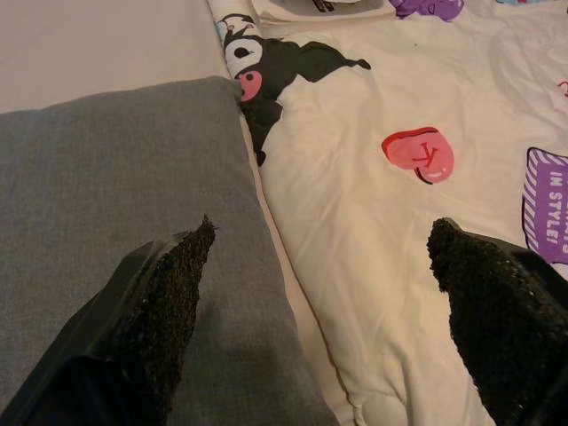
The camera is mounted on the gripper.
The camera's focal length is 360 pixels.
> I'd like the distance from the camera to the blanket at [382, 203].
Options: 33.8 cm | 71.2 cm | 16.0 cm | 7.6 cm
33.8 cm
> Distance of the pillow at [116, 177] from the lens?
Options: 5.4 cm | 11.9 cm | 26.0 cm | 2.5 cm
26.0 cm
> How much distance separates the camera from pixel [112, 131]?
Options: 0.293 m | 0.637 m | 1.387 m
0.293 m
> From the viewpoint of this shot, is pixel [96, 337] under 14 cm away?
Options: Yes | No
Yes
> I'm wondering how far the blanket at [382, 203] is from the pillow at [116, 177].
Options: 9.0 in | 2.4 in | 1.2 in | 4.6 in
9.0 in
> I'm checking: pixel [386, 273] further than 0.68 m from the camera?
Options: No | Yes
No
